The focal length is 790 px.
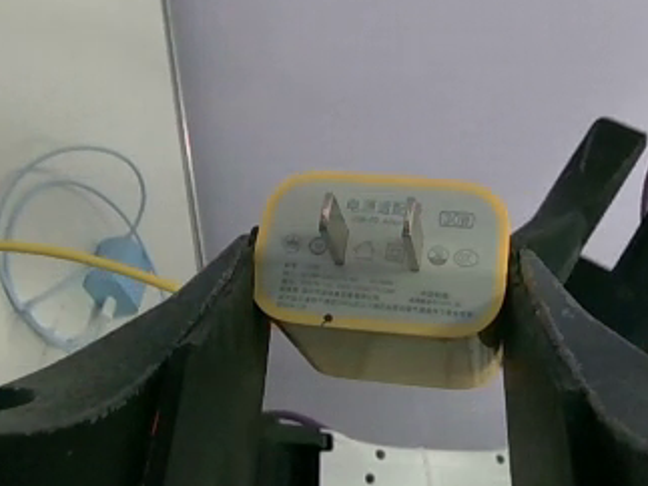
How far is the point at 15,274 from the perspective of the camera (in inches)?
20.37

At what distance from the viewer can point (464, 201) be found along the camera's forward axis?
0.13m

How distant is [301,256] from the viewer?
13.0 centimetres

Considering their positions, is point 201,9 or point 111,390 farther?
point 201,9

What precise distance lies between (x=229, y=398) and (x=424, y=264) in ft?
0.12

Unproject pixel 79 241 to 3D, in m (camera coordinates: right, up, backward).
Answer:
(-0.173, 0.002, -0.589)

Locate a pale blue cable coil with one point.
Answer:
[67,274]

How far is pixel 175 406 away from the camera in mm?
88

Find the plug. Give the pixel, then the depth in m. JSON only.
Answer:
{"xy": [382, 274], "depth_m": 0.126}

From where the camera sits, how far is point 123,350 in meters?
0.10

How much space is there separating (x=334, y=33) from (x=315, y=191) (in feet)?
2.29

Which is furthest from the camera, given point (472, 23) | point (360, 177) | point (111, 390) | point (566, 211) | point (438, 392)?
point (438, 392)

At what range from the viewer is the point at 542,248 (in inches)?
9.08

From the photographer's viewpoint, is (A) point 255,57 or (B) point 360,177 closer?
(B) point 360,177

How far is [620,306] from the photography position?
0.863 ft

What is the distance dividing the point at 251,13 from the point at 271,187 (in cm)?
18.5

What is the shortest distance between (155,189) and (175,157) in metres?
0.06

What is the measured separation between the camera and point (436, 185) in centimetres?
13.0

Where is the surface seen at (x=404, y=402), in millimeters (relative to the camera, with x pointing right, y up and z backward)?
(84, -162, -818)
